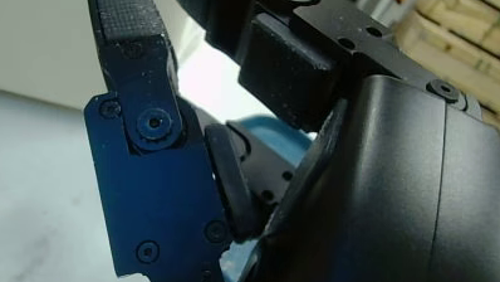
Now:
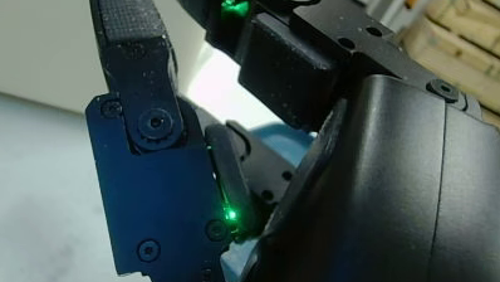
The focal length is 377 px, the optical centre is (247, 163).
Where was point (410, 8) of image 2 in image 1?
[400, 2]
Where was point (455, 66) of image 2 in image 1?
[445, 60]
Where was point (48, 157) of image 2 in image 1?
[26, 149]
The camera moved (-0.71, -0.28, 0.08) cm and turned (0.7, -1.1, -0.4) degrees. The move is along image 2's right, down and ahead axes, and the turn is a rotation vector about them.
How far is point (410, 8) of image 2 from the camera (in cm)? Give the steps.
In image 1: (400, 2)
Lens distortion: small
With the camera's turn undone = (400, 2) rotated by (-0.7, 1.1, 0.4) degrees = (409, 7)
Parallax in x = 409 - 410 = -1 px, too small to triangulate
Estimated depth ~ 306.7 cm
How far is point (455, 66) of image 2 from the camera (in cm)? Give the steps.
In image 1: (445, 60)
Lens distortion: small
With the camera's turn undone = (445, 60) rotated by (-0.7, 1.1, 0.4) degrees = (454, 65)
Parallax in x = 454 - 455 = -1 px, too small to triangulate
Estimated depth ~ 279.7 cm
